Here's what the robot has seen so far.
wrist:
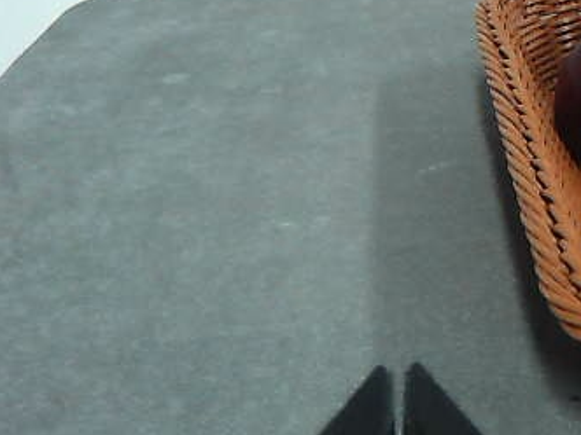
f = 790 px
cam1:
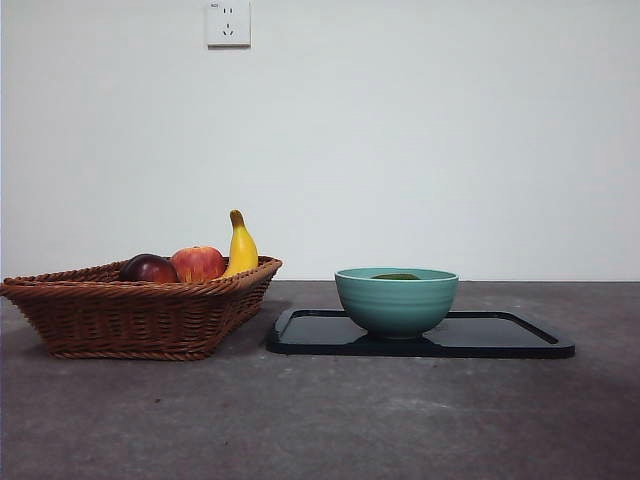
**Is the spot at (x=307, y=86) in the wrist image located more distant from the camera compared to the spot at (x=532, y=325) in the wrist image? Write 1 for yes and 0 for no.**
1

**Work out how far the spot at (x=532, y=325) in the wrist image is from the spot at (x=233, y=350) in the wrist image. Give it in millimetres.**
115 millimetres

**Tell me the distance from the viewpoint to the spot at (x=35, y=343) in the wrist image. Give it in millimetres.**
338 millimetres

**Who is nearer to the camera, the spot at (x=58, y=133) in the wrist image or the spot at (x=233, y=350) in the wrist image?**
The spot at (x=233, y=350) in the wrist image

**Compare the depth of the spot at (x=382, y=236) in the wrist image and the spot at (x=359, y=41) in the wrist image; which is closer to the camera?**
The spot at (x=382, y=236) in the wrist image

